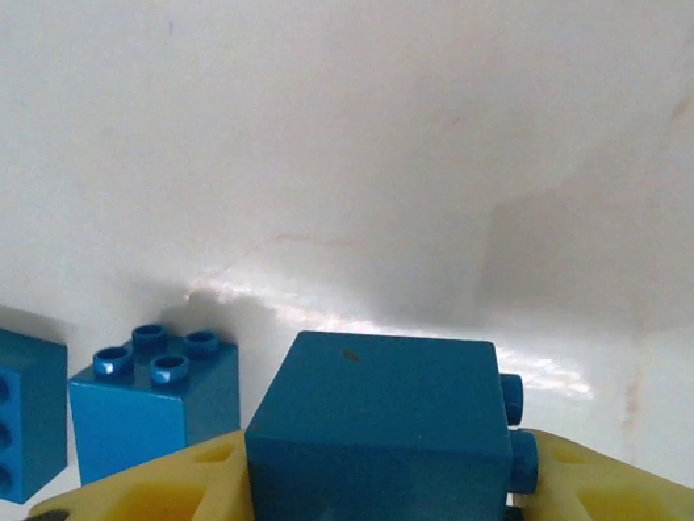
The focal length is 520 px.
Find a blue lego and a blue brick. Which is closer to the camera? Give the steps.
Blue lego: at (15, 371), depth ≈ 14.8 cm
Blue brick: at (377, 437), depth ≈ 7.4 cm
Depths: 7.4 < 14.8
Closer: blue brick
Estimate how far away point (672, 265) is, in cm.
12.7
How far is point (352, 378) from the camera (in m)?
0.09
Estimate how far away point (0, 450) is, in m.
0.15
